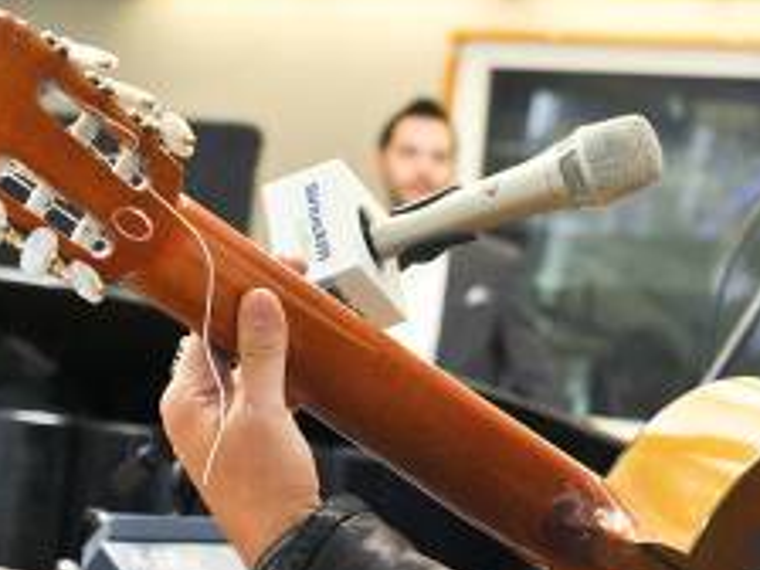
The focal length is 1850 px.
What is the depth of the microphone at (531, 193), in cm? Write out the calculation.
Opposite edges: (371, 239), (661, 143)
Physical size parallel to the image plane ≈ 22.4 cm
Size in pixels = sqrt((661 - 371)^2 + (239 - 143)^2) = 305 px
Distance from the camera = focal length * physical size / size in pixels = 1850 * 22.4 / 305 = 135.9 cm
